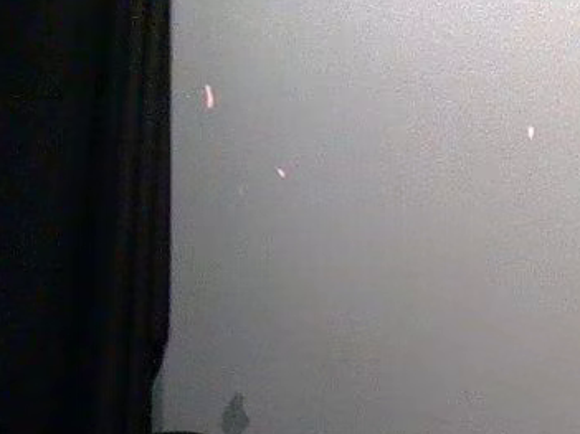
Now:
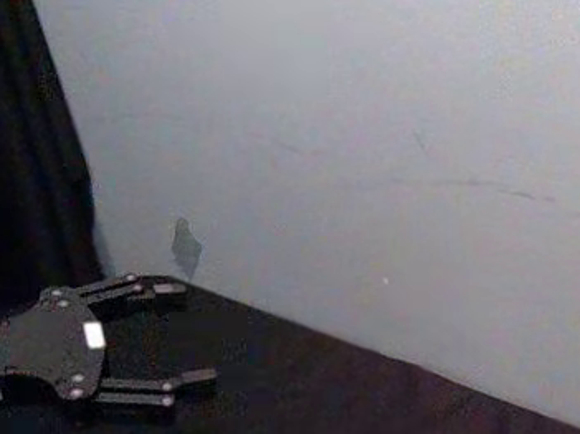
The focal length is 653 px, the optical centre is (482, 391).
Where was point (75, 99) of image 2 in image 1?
[176, 276]
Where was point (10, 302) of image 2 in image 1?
[62, 431]
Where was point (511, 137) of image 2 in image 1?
[544, 416]
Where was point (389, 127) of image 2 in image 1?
[442, 378]
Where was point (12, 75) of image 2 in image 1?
[133, 250]
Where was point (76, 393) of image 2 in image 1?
out of view
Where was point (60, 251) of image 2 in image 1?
[121, 395]
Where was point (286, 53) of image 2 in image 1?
[369, 297]
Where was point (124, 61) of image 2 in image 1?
[229, 262]
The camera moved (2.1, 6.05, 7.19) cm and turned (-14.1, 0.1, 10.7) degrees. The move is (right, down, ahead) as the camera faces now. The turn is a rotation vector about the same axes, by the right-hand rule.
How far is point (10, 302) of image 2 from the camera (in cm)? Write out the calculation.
Same point in image 1: (62, 431)
Lens distortion: too large to triangulate
Estimated depth ≈ 87.1 cm
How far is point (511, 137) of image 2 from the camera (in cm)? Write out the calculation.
Same point in image 1: (544, 416)
Lens distortion: small
With the camera's turn undone = (544, 416) rotated by (14.1, -0.1, -10.7) degrees = (533, 242)
Disparity in y = 242 − 137 = 105 px
Pixels from centre = 242 − 391 = -149 px
Depth = (focal length × move down − pixels from centre × move ahead) ÷ disparity = (653 × 6.05 − (-149) × 7.19) ÷ 105 = (3950.65 − (-1071.31)) ÷ 105 = 5021.96 ÷ 105 = 47.8 cm
